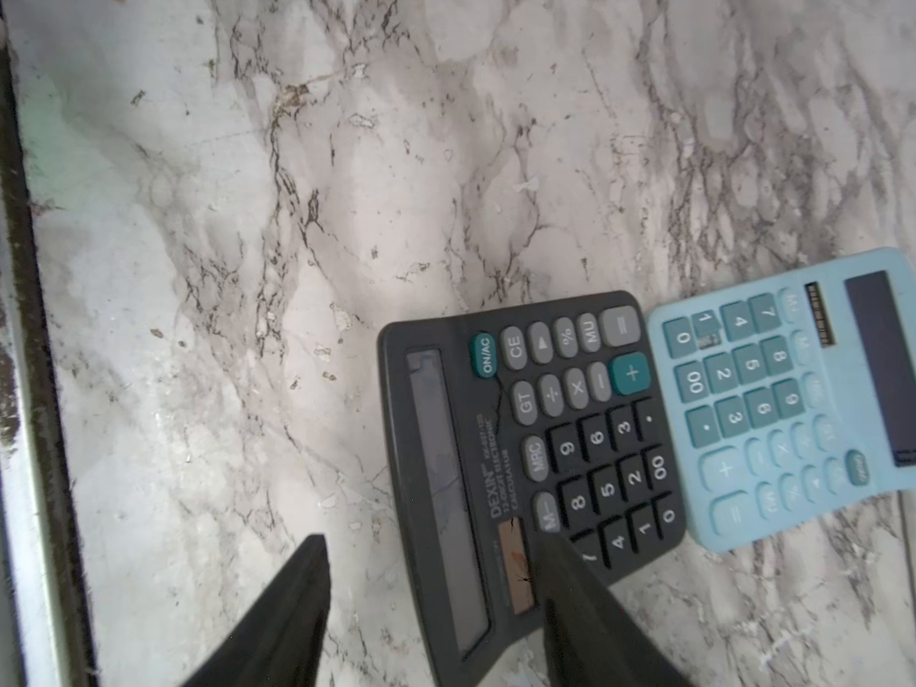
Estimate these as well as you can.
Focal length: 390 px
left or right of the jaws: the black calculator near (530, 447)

right

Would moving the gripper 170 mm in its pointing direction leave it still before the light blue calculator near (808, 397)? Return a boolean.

False

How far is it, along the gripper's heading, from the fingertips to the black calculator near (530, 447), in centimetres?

5.9

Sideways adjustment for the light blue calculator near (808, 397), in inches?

right 7.8

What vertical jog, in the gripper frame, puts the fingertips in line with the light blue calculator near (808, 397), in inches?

down 1.0

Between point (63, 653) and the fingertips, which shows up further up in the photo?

The fingertips

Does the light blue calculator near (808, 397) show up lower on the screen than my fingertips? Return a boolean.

False

